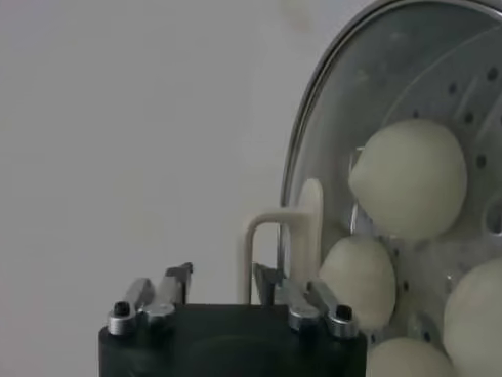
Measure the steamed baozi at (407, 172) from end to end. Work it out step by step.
Physical size ≈ 7.7 cm
Endpoints: (385, 127), (439, 235)
Size in the image = sqrt((439 - 385)^2 + (235 - 127)^2) = 121 px
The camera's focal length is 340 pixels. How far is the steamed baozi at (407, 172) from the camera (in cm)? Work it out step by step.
Depth = focal length * physical size / size in the image = 340 * 7.7 / 121 = 21.6 cm
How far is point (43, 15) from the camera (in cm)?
50.4
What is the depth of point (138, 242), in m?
0.527
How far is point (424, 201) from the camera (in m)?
0.196
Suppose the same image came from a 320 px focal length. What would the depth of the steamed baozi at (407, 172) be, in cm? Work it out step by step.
Depth = focal length * physical size / size in the image = 320 * 7.7 / 121 = 20.4 cm
